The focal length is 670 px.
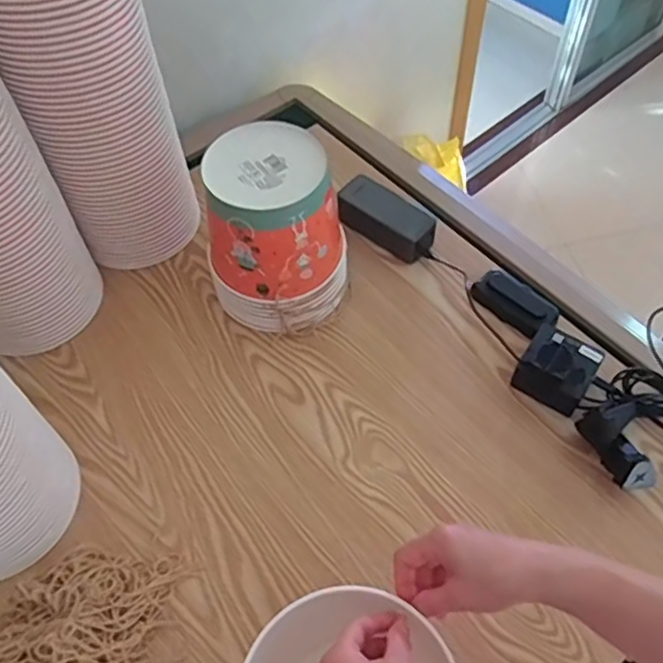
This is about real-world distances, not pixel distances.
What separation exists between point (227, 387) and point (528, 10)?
2.16 meters

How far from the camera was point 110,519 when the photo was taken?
27.13 inches

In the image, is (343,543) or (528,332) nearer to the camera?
(343,543)

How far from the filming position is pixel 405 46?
4.604 ft

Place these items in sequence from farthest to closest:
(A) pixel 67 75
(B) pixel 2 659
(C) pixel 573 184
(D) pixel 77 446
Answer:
(C) pixel 573 184 → (D) pixel 77 446 → (A) pixel 67 75 → (B) pixel 2 659

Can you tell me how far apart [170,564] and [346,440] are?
0.707 ft

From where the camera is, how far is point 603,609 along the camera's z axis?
44.1 cm

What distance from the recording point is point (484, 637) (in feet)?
2.04

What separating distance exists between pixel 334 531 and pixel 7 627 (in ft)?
1.01

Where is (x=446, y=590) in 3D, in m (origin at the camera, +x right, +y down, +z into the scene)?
(0.085, 0.191, 0.492)

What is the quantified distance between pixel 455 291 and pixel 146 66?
0.44 m

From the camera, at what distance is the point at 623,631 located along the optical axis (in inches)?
17.25

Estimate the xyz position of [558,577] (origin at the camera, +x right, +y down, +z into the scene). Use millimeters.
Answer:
(155, 167, 450)

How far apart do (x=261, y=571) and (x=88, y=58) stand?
525 millimetres

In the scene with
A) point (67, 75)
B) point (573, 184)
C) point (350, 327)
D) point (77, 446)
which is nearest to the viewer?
point (67, 75)

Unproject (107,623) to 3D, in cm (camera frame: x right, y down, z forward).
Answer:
(-19.6, 25.5, 59.4)

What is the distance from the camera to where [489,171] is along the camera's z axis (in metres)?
2.34

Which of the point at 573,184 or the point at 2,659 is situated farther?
the point at 573,184

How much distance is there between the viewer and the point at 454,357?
0.79m

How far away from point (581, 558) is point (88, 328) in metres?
0.61

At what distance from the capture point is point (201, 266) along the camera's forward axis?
867 mm

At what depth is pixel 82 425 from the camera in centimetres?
74.7

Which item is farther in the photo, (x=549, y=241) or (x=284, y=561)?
(x=549, y=241)
